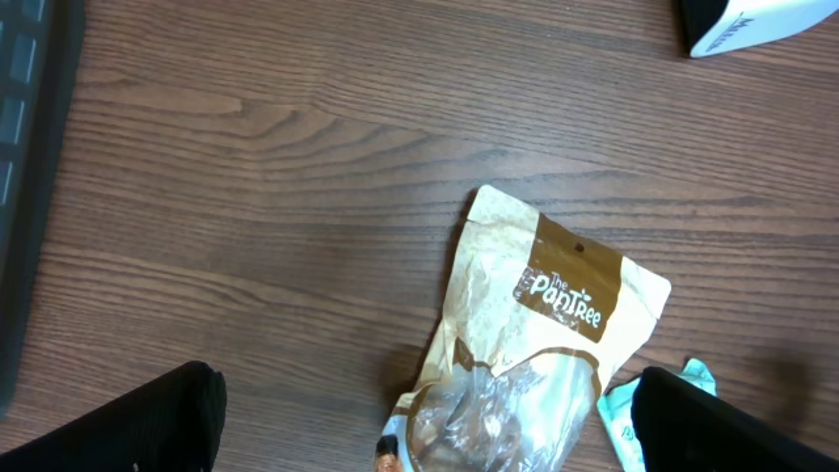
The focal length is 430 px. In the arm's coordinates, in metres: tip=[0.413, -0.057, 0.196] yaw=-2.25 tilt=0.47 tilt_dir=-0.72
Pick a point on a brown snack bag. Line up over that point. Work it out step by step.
Brown snack bag: at (555, 303)
Going straight down, the gripper lands at: (413, 290)
Gap right in the picture ≈ 0.086 m
Gap up in the picture ≈ -0.003 m
Picture right, in the arm's axes = (cos(yaw), sin(yaw)) = (cos(-2.25), sin(-2.25)) = (-0.628, -0.778)
Picture up, in the arm's axes = (-sin(yaw), cos(yaw)) = (0.778, -0.628)
Move = gap right * picture right + gap up * picture up = 0.086 * (-0.628, -0.778) + (-0.003) * (0.778, -0.628) = (-0.056, -0.065) m
Target = tip + move = (0.413, -0.057) + (-0.056, -0.065) = (0.357, -0.122) m
Length of the move = sqrt((-0.056)^2 + (-0.065)^2) = 0.086 m
Already lined up (within 0.02 m)? 0.086 >= 0.02, so no
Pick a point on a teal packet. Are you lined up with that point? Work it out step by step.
Teal packet: at (616, 401)
Going straight down, the gripper lands at: (413, 290)
Gap right in the picture ≈ 0.142 m
Gap up in the picture ≈ -0.076 m
Picture right, in the arm's axes = (cos(yaw), sin(yaw)) = (cos(-2.25), sin(-2.25)) = (-0.628, -0.778)
Picture up, in the arm's axes = (-sin(yaw), cos(yaw)) = (0.778, -0.628)
Move = gap right * picture right + gap up * picture up = 0.142 * (-0.628, -0.778) + (-0.076) * (0.778, -0.628) = (-0.148, -0.063) m
Target = tip + move = (0.413, -0.057) + (-0.148, -0.063) = (0.265, -0.120) m
Length of the move = sqrt((-0.148)^2 + (-0.063)^2) = 0.161 m
Lined up (within 0.02 m)? 0.161 >= 0.02, so no
